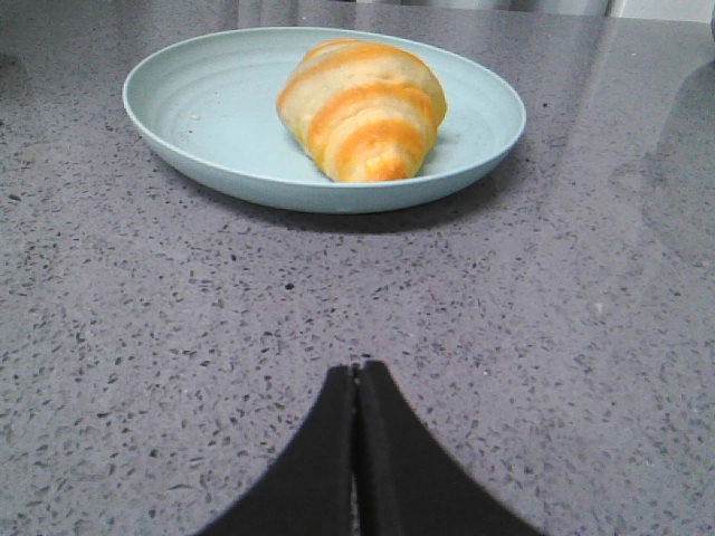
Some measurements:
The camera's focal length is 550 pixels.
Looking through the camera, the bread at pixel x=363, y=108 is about 244 millimetres away.
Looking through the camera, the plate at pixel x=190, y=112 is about 306 millimetres away.
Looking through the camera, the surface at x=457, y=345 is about 191 millimetres away.
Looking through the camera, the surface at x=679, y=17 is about 570 millimetres away.
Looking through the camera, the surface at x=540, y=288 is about 217 millimetres away.
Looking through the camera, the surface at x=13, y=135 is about 279 millimetres away.
